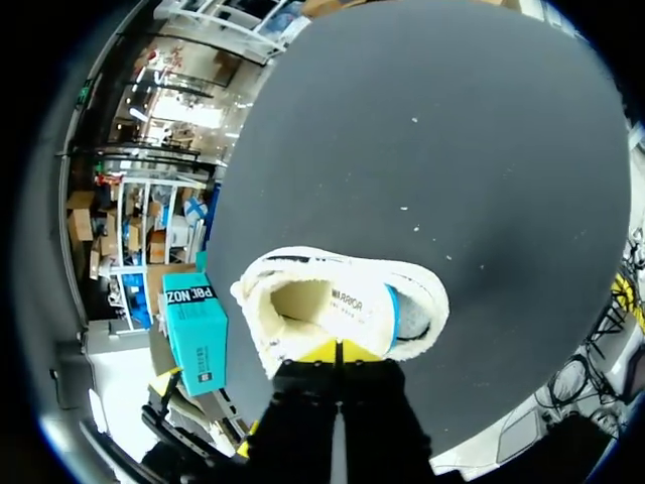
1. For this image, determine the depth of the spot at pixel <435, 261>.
Depth: 0.169 m.
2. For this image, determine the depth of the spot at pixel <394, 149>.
Depth: 0.188 m.
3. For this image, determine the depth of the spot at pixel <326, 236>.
Depth: 0.247 m.
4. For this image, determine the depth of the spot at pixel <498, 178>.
Depth: 0.128 m.
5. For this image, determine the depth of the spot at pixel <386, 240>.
Depth: 0.198 m.
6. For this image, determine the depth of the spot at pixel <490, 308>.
Depth: 0.137 m.
